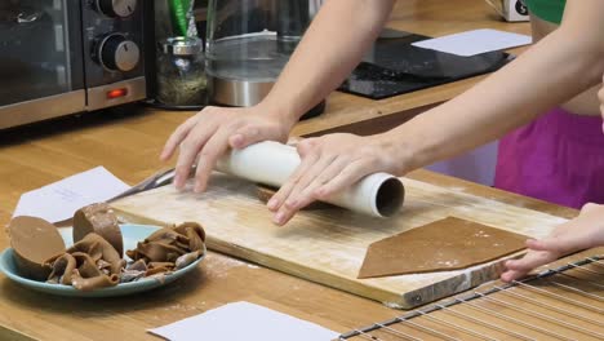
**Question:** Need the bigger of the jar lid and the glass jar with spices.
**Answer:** glass jar with spices

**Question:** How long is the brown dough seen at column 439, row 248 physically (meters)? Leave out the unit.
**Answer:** 0.19

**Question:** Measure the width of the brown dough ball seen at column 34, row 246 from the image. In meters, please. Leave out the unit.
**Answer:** 0.07

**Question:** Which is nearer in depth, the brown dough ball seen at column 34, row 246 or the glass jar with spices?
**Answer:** brown dough ball

